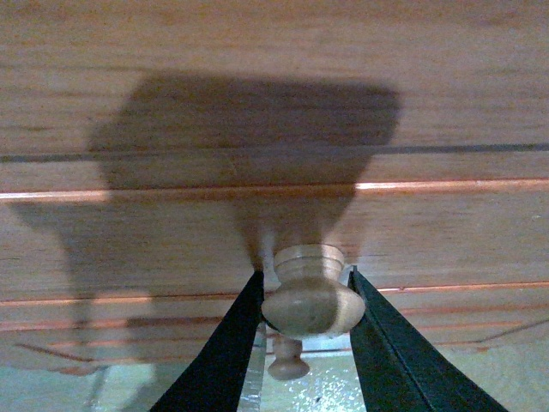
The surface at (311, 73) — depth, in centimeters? 4.3
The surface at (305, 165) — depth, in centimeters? 5.7
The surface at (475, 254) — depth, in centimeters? 9.1
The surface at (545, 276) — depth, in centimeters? 11.4
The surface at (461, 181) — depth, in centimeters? 6.3
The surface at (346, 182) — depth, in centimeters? 6.1
